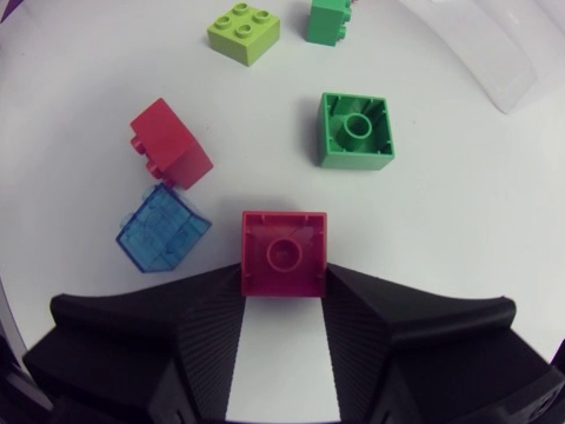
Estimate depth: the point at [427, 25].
15.6 centimetres
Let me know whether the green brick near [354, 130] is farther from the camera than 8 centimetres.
yep
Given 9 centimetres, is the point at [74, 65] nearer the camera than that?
nope
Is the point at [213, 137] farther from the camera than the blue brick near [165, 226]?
yep
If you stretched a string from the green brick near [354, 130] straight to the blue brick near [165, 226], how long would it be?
9.6 centimetres
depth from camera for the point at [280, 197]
12.8 centimetres
